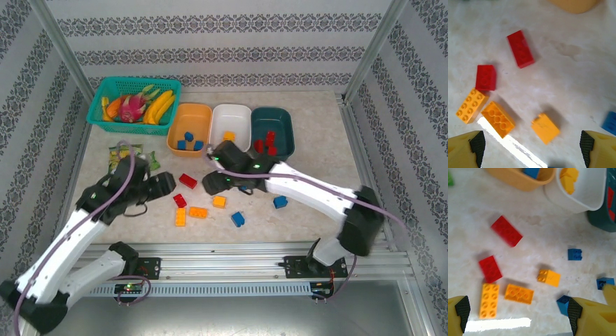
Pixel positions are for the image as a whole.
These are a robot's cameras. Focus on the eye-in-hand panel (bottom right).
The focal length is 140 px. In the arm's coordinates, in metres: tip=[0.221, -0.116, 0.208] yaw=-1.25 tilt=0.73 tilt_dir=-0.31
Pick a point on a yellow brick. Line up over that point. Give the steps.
Yellow brick: pixel (489, 300)
Spot straight below the gripper: (471, 280)
Error right in the picture ≈ 0.031 m
Error up in the picture ≈ -0.037 m
Picture right, in the arm's axes = (cos(yaw), sin(yaw)) = (cos(-1.25), sin(-1.25)) = (0.315, -0.949)
Picture up, in the arm's axes = (-sin(yaw), cos(yaw)) = (0.949, 0.315)
Move = error right × picture right + error up × picture up = 0.031 × (0.315, -0.949) + (-0.037) × (0.949, 0.315) = (-0.025, -0.041) m
Goal = tip + move = (0.221, -0.116) + (-0.025, -0.041) = (0.196, -0.157) m
Length of the move = √((-0.025)² + (-0.041)²) = 0.048 m
Lined up before moving (within 0.02 m)? 0.048 ≥ 0.02, so no
